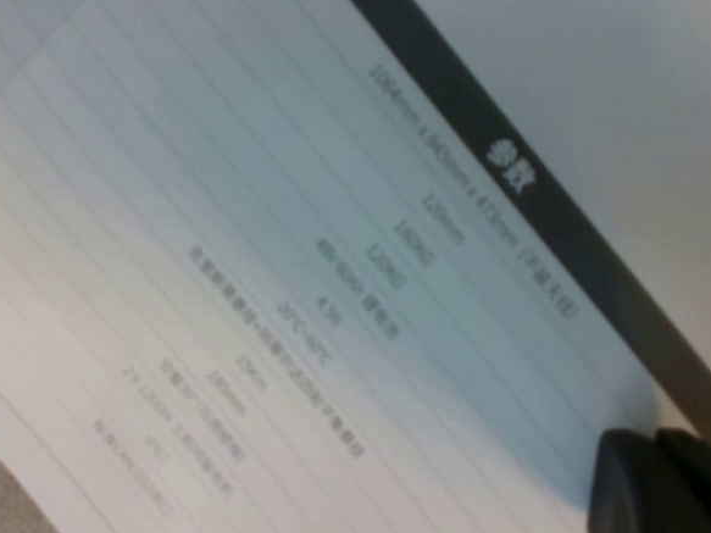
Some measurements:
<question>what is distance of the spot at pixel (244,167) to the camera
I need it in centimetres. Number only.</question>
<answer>13</answer>
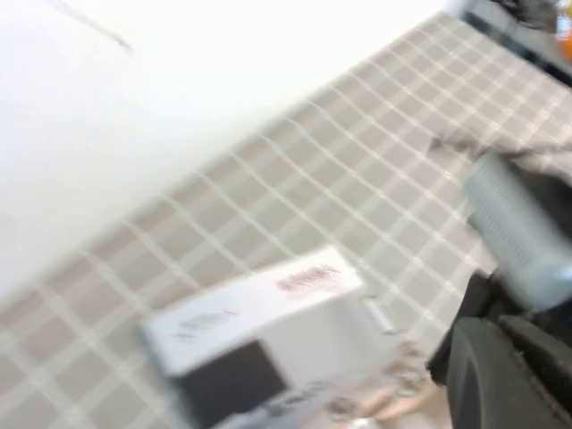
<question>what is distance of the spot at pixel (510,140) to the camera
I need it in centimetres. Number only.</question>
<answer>79</answer>
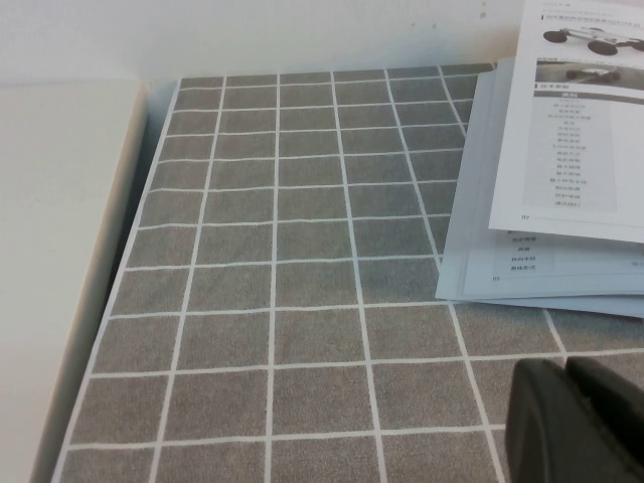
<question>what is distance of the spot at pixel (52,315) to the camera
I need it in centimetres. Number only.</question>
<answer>35</answer>
